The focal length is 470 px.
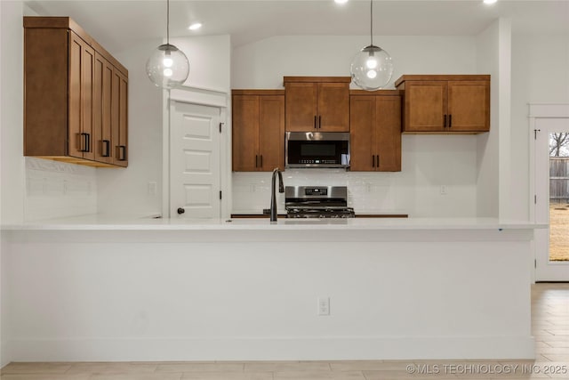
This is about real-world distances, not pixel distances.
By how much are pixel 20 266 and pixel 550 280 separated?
5.60 m

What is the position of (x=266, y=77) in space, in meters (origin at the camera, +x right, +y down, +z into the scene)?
(-0.22, -1.35, 5.66)

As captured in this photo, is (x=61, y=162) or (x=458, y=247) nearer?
(x=458, y=247)

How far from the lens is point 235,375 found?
2.82 m

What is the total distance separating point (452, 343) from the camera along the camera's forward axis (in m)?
3.09

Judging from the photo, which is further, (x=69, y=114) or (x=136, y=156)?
(x=136, y=156)

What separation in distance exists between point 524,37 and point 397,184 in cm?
231

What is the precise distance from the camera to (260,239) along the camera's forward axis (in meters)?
3.06

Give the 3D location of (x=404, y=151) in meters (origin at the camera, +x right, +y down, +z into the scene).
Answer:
(1.46, -0.46, 5.70)

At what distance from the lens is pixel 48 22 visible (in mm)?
3219

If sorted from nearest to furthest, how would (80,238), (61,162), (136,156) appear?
1. (80,238)
2. (61,162)
3. (136,156)

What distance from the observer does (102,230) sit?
9.87 feet

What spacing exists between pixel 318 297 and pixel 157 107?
267cm

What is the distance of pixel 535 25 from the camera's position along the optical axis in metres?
5.29

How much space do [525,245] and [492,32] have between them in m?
3.03

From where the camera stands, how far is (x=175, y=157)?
477 centimetres

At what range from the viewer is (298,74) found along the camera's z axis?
18.6 feet

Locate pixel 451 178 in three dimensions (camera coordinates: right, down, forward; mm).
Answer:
(2022, -140, 5715)

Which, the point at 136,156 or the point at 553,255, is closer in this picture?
the point at 136,156

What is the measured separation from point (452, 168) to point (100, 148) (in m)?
3.99

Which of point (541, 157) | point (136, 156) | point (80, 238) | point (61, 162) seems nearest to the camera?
point (80, 238)

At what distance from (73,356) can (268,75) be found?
378 centimetres

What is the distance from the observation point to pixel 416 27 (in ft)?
17.5
